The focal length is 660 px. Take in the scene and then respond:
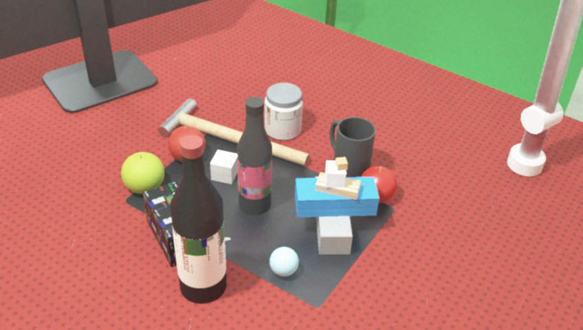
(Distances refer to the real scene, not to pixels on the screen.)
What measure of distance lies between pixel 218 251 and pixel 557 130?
2.735 feet

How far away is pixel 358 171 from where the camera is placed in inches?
49.03

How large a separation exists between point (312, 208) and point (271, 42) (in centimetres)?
65.8

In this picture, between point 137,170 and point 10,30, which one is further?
point 10,30

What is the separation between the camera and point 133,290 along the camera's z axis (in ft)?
3.501

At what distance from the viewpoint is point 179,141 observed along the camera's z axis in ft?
4.134

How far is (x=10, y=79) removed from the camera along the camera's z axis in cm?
149.6

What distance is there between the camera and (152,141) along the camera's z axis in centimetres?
134.8

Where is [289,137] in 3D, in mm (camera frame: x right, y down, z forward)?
(-5, -57, 1357)

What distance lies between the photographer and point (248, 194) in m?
1.169

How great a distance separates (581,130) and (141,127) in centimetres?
93.8

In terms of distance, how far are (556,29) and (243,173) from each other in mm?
589

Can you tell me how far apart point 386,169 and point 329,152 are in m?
0.163

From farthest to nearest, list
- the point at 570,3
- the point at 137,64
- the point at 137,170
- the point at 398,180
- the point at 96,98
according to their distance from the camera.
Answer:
the point at 137,64, the point at 96,98, the point at 398,180, the point at 137,170, the point at 570,3

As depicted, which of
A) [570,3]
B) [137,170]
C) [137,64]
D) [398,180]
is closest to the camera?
[570,3]

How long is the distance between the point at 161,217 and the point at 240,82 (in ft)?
1.701

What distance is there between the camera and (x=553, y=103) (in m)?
1.209

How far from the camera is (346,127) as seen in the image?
1.257 meters

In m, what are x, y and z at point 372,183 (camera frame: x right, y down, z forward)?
(0.141, 0.033, 1.148)

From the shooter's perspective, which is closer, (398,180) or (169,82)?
(398,180)

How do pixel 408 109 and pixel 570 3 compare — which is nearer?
pixel 570 3

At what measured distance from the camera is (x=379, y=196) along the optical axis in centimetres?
120.1

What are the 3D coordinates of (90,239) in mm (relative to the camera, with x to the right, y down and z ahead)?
(-347, 129, 1145)
